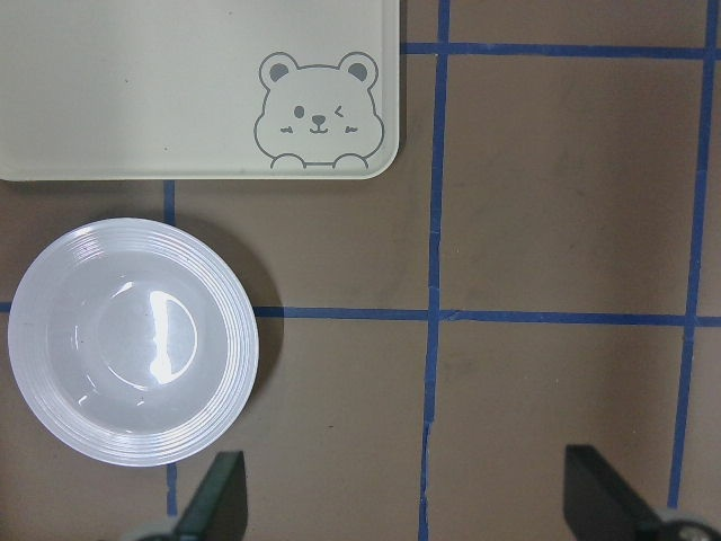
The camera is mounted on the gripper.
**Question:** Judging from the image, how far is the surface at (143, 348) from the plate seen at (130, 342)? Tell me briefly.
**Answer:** That's roughly 0.014m.

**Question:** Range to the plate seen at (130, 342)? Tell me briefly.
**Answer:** Looks like 0.487m.

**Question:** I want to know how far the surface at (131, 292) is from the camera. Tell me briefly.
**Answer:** It's 0.480m away.

